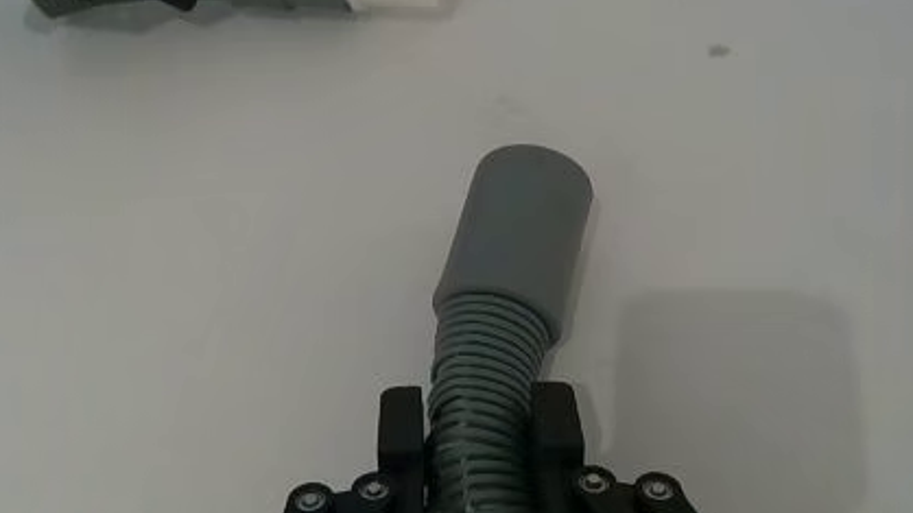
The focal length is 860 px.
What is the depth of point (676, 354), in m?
0.177
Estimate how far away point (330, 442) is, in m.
0.180
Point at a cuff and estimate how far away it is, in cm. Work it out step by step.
Location: (520, 230)
Edge pixels: (460, 220), (579, 254)
Size in the image = √((579 - 460)² + (254 - 220)²) = 124 px
Actual size ≈ 2.6 cm
Depth = focal length × actual size / size in the image = 860 × 2.6 / 124 = 18.0 cm
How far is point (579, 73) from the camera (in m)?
0.221
